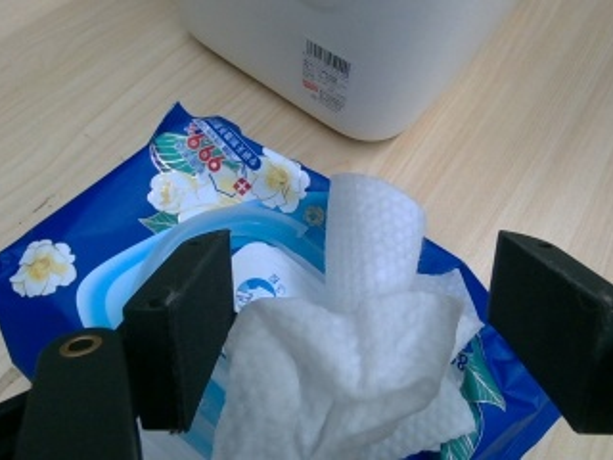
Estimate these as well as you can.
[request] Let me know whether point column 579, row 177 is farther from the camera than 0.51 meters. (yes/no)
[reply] no
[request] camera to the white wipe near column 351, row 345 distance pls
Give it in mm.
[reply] 96 millimeters
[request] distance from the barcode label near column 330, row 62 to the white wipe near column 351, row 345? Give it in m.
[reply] 0.14 meters
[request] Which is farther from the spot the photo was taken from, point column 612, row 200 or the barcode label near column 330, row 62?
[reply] point column 612, row 200
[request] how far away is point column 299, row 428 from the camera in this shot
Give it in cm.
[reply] 9 centimeters
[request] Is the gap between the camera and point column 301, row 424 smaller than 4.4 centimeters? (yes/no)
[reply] no
